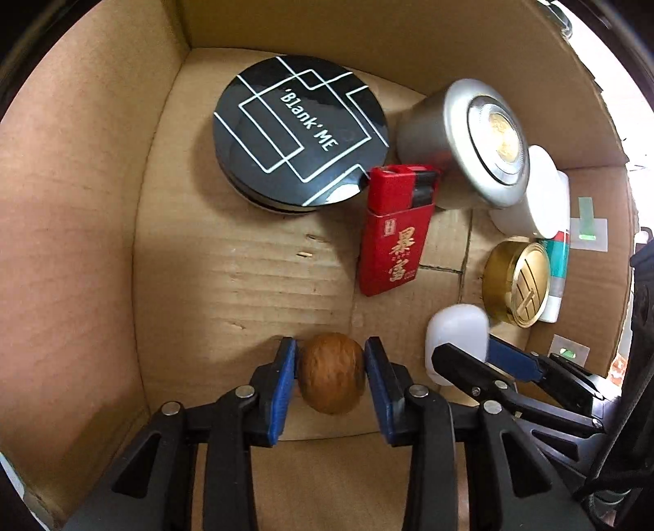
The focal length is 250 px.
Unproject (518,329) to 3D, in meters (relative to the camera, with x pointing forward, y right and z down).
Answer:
(0.179, 0.175, 0.047)

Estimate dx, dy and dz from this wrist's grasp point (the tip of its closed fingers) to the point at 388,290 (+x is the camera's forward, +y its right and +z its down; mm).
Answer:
(4, 33, -28)

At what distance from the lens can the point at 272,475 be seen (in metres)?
0.100

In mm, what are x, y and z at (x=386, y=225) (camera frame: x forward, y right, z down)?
(103, 25, -22)

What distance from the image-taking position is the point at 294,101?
0.257 ft

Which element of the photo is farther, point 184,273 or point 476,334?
point 476,334

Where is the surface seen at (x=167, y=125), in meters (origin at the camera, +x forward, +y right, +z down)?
(0.086, -0.078, -0.074)

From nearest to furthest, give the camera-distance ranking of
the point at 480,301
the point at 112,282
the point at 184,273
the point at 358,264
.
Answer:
the point at 112,282, the point at 184,273, the point at 358,264, the point at 480,301

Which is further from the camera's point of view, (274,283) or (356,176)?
(274,283)

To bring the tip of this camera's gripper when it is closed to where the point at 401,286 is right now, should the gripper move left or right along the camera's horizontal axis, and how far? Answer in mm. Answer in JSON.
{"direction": "right", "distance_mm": 41}

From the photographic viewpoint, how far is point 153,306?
3.98 inches

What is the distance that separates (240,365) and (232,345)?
0.48 inches

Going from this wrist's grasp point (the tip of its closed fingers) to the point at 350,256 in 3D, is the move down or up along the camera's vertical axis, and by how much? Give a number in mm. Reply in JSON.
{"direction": "up", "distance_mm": 45}

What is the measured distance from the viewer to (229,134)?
0.076 meters

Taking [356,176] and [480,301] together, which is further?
[480,301]

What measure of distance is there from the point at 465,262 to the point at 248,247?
5.16 inches

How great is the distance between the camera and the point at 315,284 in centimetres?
12.2

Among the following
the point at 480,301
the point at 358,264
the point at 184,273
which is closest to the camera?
the point at 184,273

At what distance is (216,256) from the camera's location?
10.7 cm

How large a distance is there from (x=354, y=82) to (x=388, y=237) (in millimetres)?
71

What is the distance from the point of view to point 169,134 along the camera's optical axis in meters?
0.088

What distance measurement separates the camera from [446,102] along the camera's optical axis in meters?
0.076

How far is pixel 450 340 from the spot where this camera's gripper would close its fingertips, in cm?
7.2

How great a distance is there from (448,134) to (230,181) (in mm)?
94

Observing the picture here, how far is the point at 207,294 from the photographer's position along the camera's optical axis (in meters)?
0.108

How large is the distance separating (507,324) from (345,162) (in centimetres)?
18.6

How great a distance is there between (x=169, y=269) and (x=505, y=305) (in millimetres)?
198
